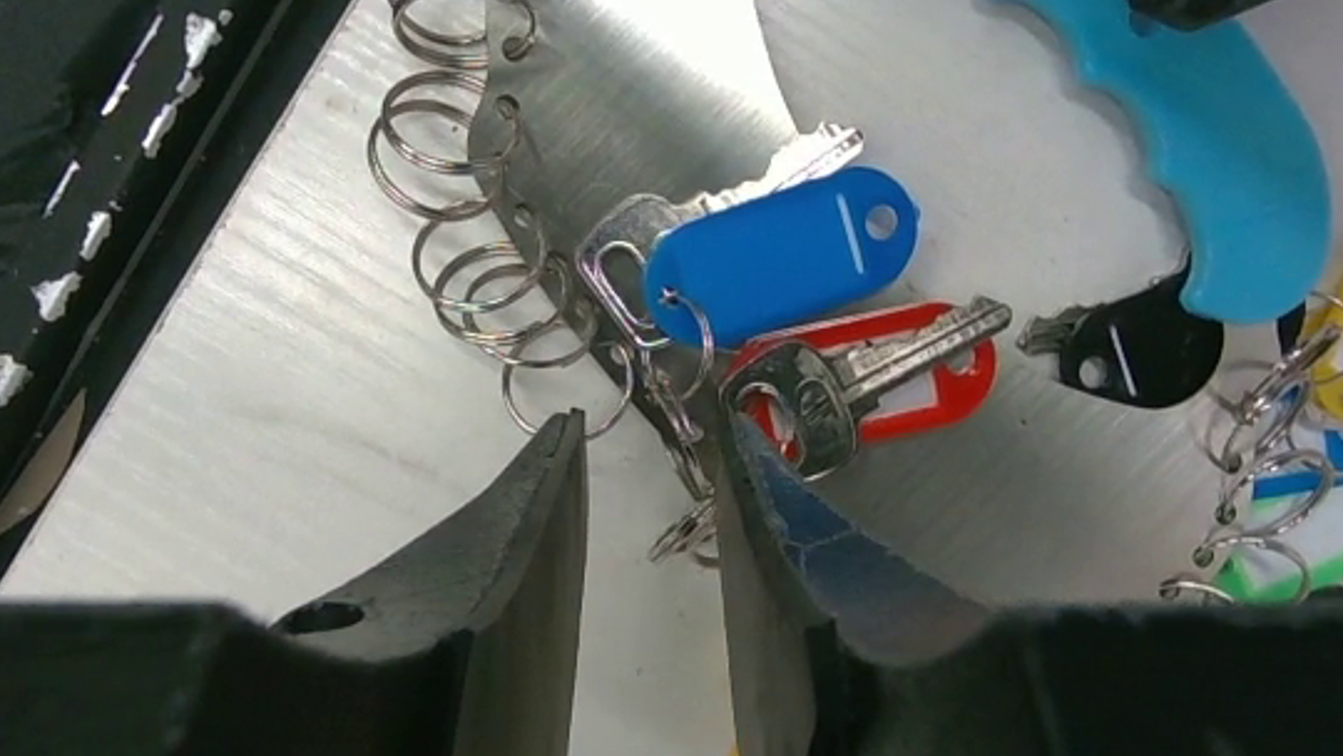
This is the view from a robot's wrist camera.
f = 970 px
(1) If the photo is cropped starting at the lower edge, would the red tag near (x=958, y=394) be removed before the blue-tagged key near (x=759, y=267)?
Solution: yes
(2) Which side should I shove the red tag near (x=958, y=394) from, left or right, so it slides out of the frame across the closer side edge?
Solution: left
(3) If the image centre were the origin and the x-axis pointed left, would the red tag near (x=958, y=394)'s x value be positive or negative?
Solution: negative
